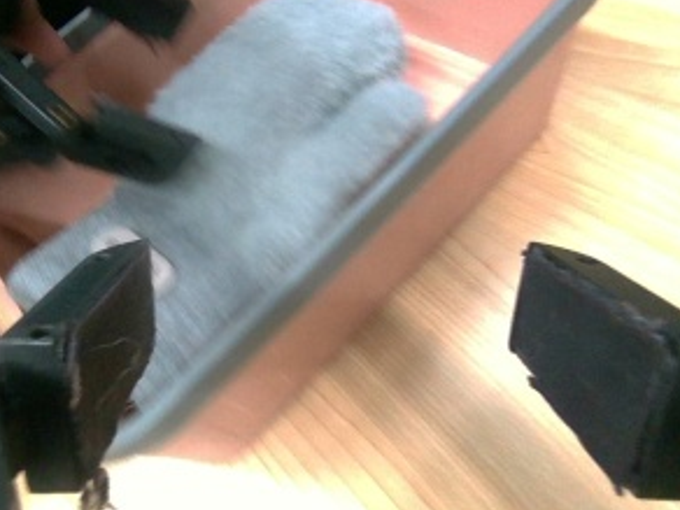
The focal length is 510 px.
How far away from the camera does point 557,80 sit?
8.77 inches

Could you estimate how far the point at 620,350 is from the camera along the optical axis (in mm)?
77

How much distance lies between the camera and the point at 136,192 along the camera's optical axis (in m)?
0.193

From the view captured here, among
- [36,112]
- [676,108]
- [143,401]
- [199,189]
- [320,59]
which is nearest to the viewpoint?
[36,112]

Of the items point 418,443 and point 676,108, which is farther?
point 676,108

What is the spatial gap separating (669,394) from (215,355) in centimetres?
9.9

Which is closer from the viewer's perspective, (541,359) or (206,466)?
(541,359)

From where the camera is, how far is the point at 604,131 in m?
0.249

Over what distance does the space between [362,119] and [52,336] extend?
0.165 metres

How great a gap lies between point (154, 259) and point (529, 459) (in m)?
0.154

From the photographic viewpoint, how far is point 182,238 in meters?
0.184

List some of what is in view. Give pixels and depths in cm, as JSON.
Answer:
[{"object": "tabletop", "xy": [487, 357], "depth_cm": 21.0}, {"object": "mitten", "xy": [280, 145], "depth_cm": 19.6}]

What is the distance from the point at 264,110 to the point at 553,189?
0.135 metres

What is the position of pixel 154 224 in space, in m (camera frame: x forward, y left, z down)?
(0.187, 0.071, -0.012)

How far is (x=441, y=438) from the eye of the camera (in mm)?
198

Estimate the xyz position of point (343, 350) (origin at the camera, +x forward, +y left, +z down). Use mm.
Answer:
(221, -1, 41)

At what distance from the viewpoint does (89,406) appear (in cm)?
6.7

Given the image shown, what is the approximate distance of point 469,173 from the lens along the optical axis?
20.7 cm
